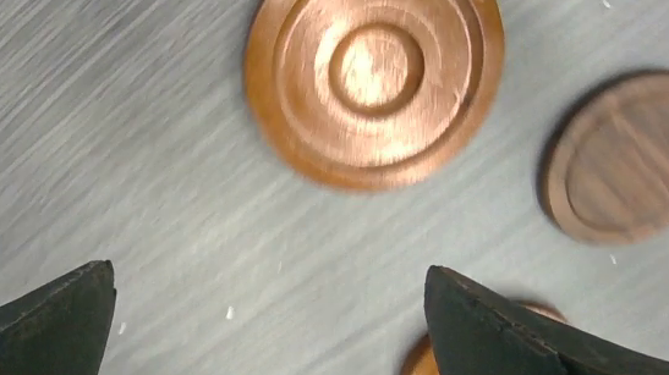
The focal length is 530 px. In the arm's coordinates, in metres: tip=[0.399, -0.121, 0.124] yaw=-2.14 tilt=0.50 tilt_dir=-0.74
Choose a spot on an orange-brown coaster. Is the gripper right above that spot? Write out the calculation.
Orange-brown coaster: pixel (374, 55)
Spot straight below the gripper: (250, 166)
Gap right in the image: about 0.051 m
Gap up in the image: about 0.050 m
Image right, in the arm's axes = (cos(yaw), sin(yaw)) = (cos(-2.14), sin(-2.14)) = (-0.539, -0.842)
Image up, in the arm's axes = (-sin(yaw), cos(yaw)) = (0.842, -0.539)
Move = gap right * image right + gap up * image up = 0.051 * (-0.539, -0.842) + 0.050 * (0.842, -0.539) = (0.015, -0.070) m
New position = tip + move = (0.399, -0.121) + (0.015, -0.070) = (0.414, -0.191) m
Distance to move = sqrt(0.015^2 + (-0.070)^2) = 0.072 m
Lined up (within 0.02 m)? 0.072 >= 0.02, so no
